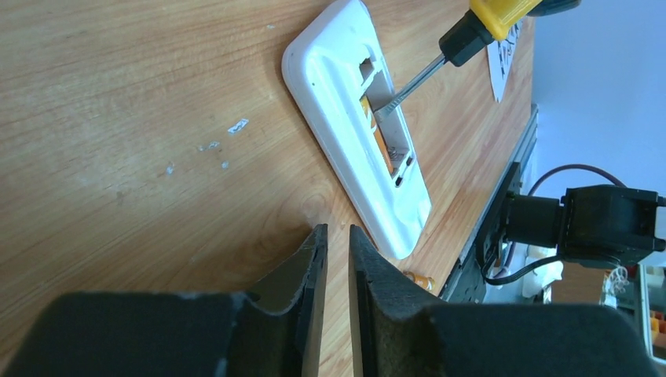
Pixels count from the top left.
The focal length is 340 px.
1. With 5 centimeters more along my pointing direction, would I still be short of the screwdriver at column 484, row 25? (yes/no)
No
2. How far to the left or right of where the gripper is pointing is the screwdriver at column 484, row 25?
Right: 5.2 centimeters
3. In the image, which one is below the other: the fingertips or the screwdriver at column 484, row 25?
The fingertips
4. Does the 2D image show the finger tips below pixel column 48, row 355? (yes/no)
No
